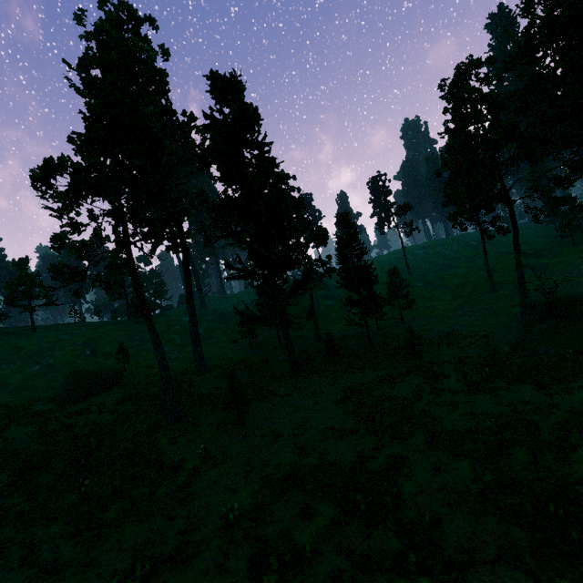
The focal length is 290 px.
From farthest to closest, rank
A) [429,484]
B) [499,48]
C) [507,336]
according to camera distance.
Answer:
[499,48]
[507,336]
[429,484]

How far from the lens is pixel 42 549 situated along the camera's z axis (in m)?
11.1

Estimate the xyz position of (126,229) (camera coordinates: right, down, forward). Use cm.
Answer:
(-1301, -491, 2294)

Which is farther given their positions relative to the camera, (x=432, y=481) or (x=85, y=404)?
(x=85, y=404)

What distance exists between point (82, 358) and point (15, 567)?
3437cm

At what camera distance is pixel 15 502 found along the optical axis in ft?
44.3

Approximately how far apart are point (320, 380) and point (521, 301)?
24.3 metres

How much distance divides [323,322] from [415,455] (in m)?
39.8

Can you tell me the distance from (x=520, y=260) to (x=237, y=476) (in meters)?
37.4

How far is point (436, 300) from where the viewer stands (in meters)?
52.5

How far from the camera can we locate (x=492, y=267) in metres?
58.1

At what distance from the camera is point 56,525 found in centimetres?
1229

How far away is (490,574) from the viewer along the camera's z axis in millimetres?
7980

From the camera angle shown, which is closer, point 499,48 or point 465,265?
point 465,265

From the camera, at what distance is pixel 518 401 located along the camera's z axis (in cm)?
1612

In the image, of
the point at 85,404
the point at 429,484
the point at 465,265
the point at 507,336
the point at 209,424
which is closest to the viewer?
the point at 429,484

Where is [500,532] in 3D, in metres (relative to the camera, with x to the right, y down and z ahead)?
(6.51, 7.50, 9.08)

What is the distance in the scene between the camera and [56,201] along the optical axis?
22594 millimetres

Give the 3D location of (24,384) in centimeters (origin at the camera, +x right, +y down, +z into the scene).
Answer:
(-2964, 1035, 3231)

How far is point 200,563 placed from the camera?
389 inches

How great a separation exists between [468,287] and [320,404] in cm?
4314

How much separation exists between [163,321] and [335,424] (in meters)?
51.4

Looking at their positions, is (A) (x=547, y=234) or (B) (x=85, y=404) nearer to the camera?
(B) (x=85, y=404)
